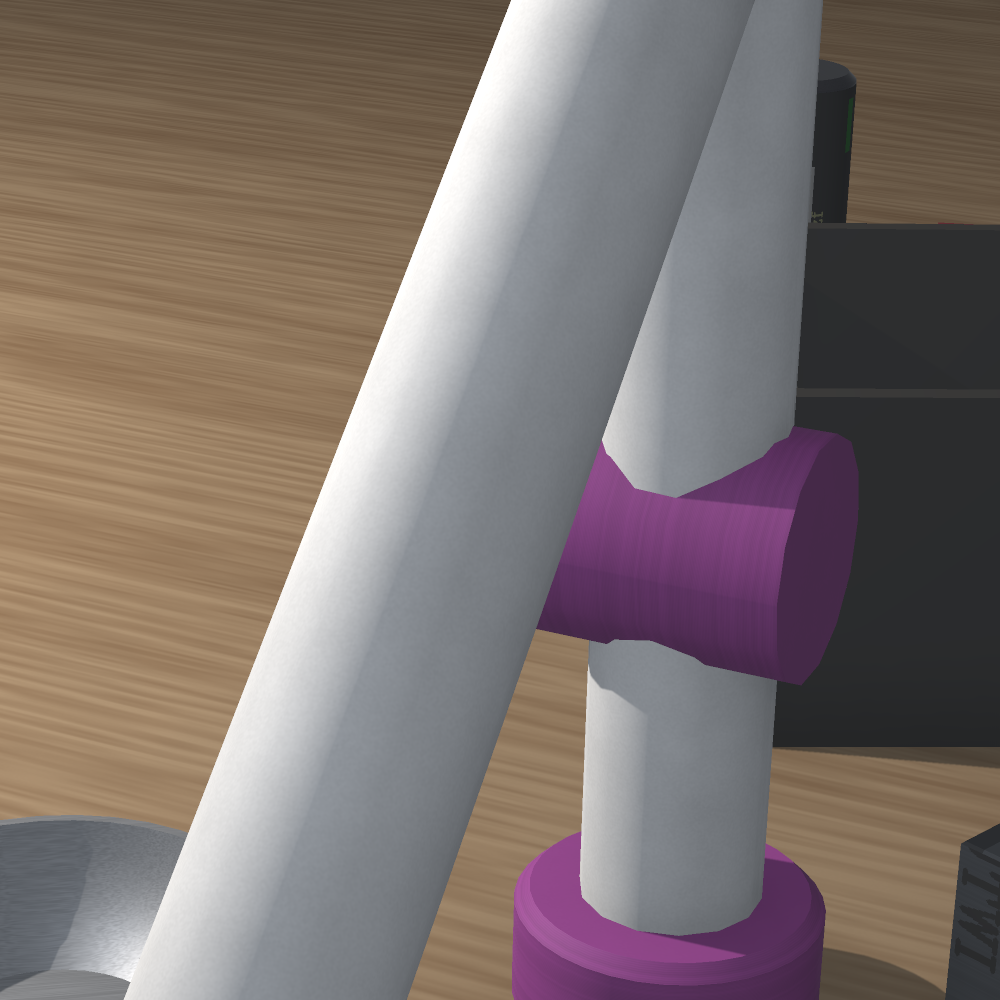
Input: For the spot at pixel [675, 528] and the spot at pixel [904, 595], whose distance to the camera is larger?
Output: The spot at pixel [904, 595] lies farther out.
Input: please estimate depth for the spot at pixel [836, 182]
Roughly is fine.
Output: Roughly 1215 millimetres from the viewpoint.
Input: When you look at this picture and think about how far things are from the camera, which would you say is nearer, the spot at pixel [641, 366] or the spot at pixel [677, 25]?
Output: The spot at pixel [677, 25].
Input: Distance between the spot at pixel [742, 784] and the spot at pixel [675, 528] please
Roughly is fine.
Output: Around 77 millimetres, point to point.
